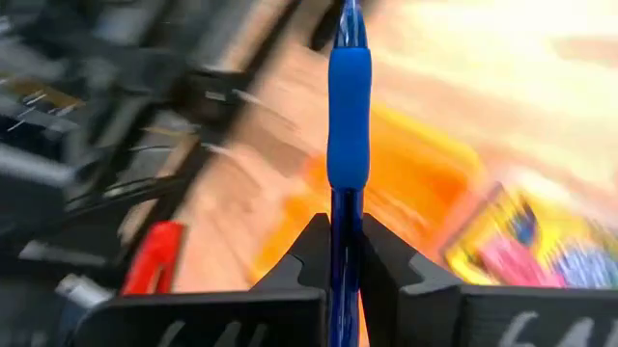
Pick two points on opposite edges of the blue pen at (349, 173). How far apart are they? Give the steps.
Actual size ≈ 1.1 cm
Edge pixels: (327, 173), (367, 174)
Size in the image = sqrt((367 - 327)^2 + (174 - 173)^2) = 40 px
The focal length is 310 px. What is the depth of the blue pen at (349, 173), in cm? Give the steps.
Distance = focal length * actual size / size in the image = 310 * 1.1 / 40 = 8.5 cm
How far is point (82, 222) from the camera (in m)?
0.489
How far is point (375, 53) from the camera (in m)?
0.394
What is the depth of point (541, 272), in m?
0.208
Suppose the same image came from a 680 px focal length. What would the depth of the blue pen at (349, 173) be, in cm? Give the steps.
Distance = focal length * actual size / size in the image = 680 * 1.1 / 40 = 18.7 cm
